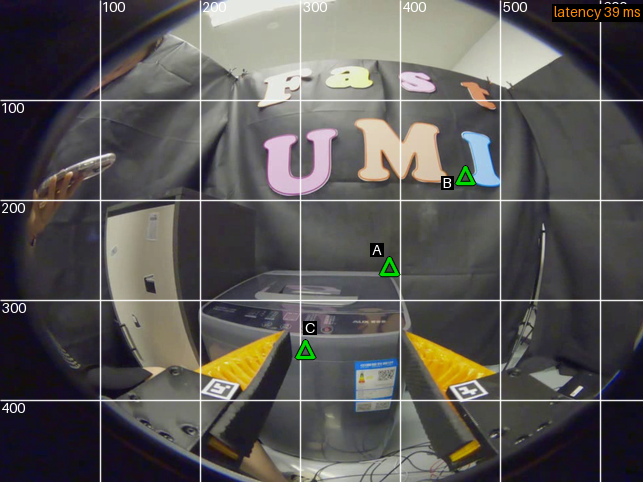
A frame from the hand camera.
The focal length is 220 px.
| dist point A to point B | 500 mm |
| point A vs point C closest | point C |
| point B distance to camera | 665 mm |
